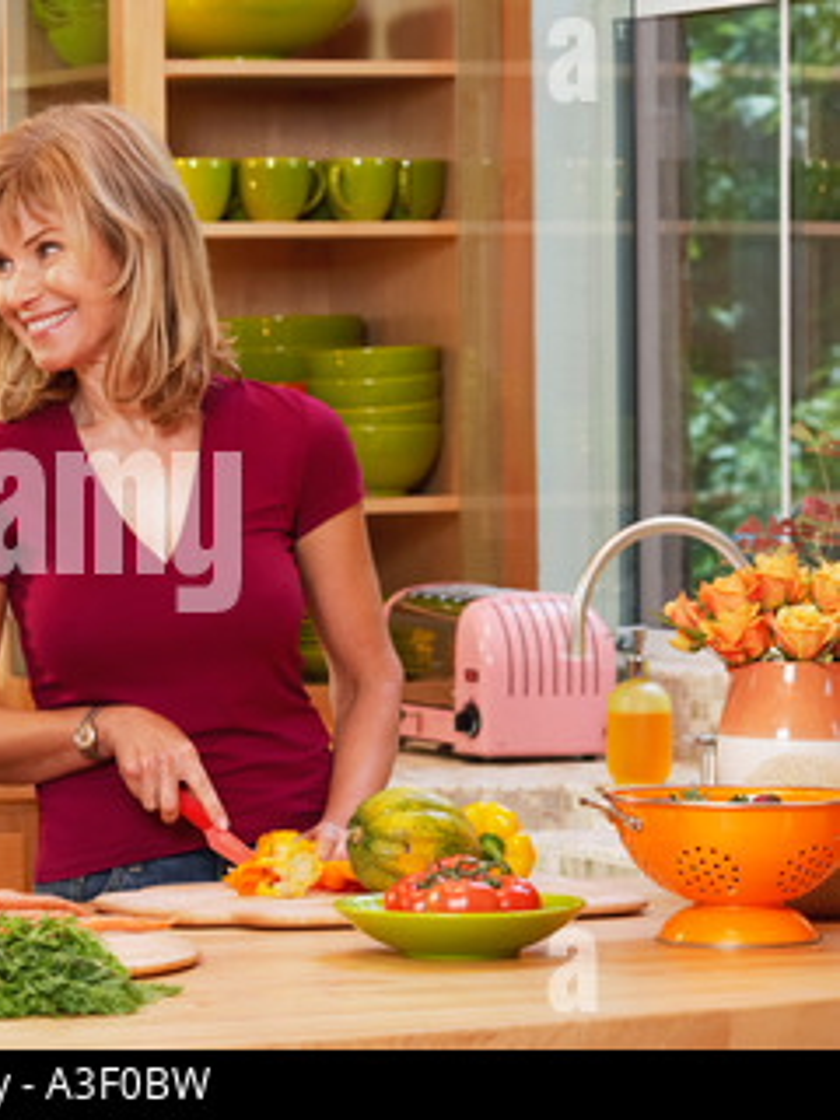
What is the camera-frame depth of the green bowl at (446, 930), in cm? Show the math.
Opposite edges: (337, 908), (584, 907)
Real span parallel to the image plane ≈ 20.4 cm
Span in pixels = √((584 − 337)² + (908 − 907)²) = 247 px
Focal length ≈ 4320 px
Depth = focal length × real span ÷ span in pixels = 4320 × 20.4 ÷ 247 = 356.8 cm
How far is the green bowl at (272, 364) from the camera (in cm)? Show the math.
Opposite edges: (238, 361), (306, 368)
Real span parallel to the image plane ≈ 11.4 cm
Span in pixels = √((306 − 238)² + (368 − 361)²) = 68 px
Depth = focal length × real span ÷ span in pixels = 4320 × 11.4 ÷ 68 = 724.2 cm
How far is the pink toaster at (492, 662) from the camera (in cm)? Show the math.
Opposite edges: (406, 683), (615, 683)
Real span parallel to the image plane ≈ 32.0 cm
Span in pixels = 615 − 406 = 209 px
Depth = focal length × real span ÷ span in pixels = 4320 × 32.0 ÷ 209 = 661.4 cm
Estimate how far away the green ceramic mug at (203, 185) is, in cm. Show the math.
Opposite edges: (204, 157), (204, 223)
Real span parallel to the image plane ≈ 10.7 cm
Span in pixels = 223 − 157 = 66 px
Depth = focal length × real span ÷ span in pixels = 4320 × 10.7 ÷ 66 = 700.4 cm
